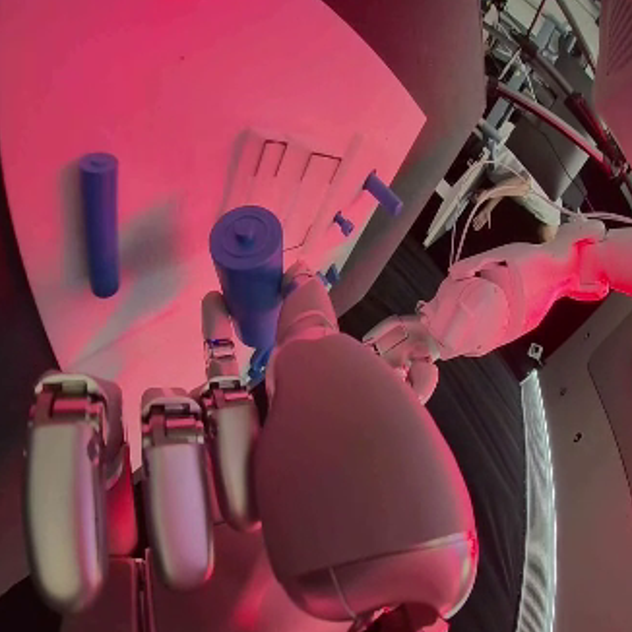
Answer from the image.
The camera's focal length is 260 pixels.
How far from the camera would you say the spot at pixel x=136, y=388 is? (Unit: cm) 17.0 centimeters
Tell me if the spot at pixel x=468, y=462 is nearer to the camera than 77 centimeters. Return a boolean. false
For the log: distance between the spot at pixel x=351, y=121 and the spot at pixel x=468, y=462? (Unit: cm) 162.3 centimeters
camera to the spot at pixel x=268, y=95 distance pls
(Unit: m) 0.119 meters
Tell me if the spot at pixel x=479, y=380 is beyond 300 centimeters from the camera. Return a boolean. false
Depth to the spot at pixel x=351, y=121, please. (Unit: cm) 18.9 centimeters
